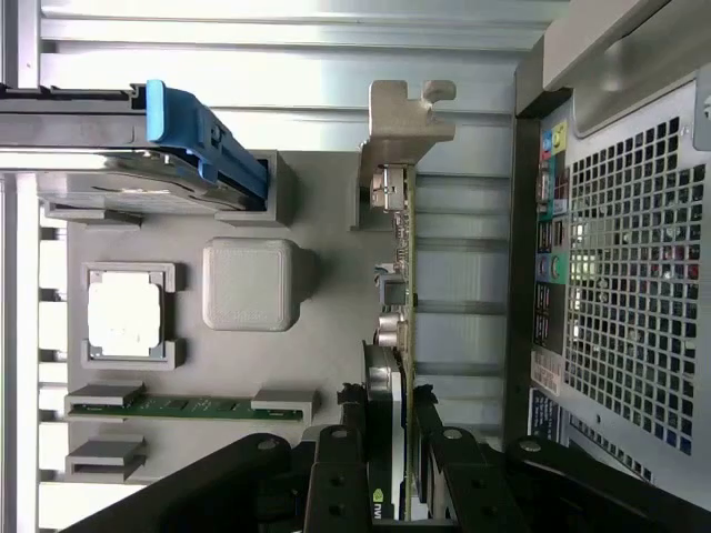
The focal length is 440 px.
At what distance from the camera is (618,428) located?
174 mm

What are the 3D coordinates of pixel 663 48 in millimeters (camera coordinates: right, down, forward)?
(131, -95, 183)

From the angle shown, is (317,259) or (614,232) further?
(317,259)

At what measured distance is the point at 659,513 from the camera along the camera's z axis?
0.078 metres

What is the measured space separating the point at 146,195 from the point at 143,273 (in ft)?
0.313

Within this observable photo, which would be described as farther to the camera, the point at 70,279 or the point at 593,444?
the point at 70,279

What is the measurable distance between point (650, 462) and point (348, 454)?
0.124 m

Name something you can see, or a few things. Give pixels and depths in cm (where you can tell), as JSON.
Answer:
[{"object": "gpu", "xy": [400, 279]}, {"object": "green memory stick", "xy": [183, 408], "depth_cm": 26.2}]

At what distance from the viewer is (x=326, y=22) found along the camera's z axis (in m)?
0.275

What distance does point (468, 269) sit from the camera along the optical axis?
279 mm

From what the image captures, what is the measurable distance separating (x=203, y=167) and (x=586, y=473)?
5.38 inches

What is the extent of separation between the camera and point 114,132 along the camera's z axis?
123 mm

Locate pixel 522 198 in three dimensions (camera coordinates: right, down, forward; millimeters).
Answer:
(99, -44, 257)

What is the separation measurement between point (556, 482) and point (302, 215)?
0.213m

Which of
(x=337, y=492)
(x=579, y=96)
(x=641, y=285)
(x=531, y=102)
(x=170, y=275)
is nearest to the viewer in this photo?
(x=337, y=492)

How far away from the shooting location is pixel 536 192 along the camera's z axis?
0.255 metres

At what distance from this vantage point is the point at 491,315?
27.9 cm

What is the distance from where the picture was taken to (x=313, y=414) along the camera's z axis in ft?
0.919
